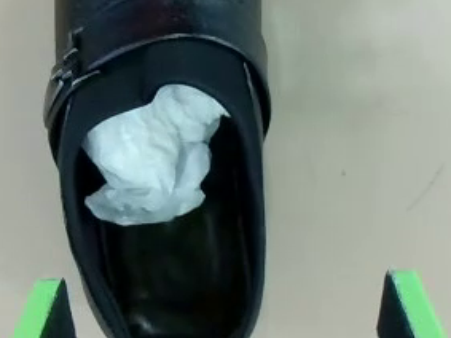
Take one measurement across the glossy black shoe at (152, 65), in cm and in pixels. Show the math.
True size ~ 7.2 cm
Opposite edges: (54, 65), (265, 65)
Apparent size = 265 - 54 = 211 px
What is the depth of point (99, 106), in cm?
18.4
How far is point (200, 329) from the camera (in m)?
0.196
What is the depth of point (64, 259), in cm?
27.5
